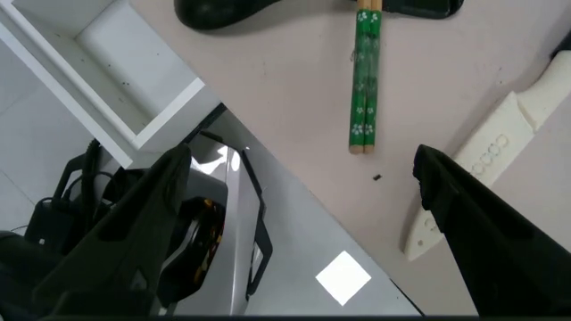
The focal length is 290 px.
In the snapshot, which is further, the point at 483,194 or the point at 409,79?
the point at 409,79

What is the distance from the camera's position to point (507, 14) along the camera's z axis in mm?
157

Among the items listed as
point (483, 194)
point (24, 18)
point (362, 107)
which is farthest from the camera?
point (24, 18)

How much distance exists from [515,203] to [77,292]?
20.2 cm

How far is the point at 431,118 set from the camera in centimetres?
15.9

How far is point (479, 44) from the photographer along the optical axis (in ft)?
0.516

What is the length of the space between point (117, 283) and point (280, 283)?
0.970 m

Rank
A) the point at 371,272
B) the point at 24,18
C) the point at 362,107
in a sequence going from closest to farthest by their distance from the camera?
the point at 362,107 → the point at 24,18 → the point at 371,272

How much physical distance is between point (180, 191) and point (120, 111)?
459 millimetres

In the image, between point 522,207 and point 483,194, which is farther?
point 522,207

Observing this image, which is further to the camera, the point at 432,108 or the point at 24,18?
the point at 24,18

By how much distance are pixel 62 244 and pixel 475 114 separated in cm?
83.2

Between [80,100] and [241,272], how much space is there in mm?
519

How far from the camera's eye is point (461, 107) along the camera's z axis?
15.9 cm

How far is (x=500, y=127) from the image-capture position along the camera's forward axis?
151mm

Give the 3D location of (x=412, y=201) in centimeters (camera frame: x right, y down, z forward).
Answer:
(7.2, 2.2, 16.1)

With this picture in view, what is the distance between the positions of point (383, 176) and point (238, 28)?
112mm

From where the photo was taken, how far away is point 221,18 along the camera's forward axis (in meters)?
0.154

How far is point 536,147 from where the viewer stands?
0.160m

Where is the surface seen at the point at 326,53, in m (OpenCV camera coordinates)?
(0.023, -0.058, 0.156)

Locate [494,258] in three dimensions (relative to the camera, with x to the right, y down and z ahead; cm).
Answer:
(5.5, 2.5, 7.4)

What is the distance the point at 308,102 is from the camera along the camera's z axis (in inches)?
6.20

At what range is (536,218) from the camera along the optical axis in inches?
6.42
